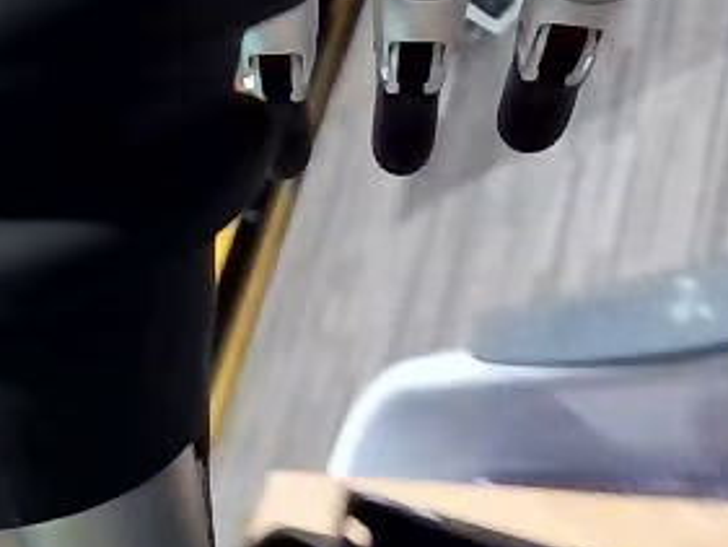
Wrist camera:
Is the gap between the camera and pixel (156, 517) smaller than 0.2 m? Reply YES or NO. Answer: YES
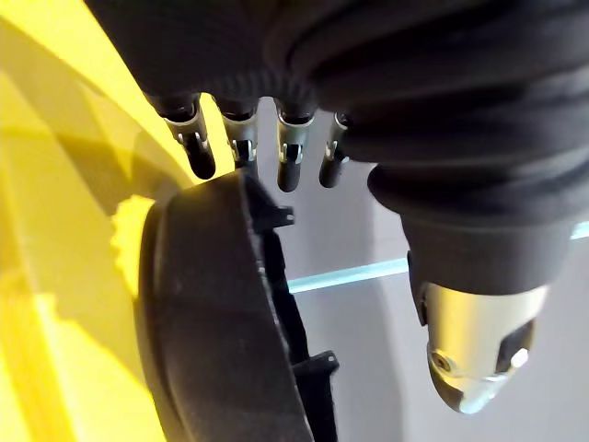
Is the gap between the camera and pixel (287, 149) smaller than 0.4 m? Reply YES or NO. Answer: YES
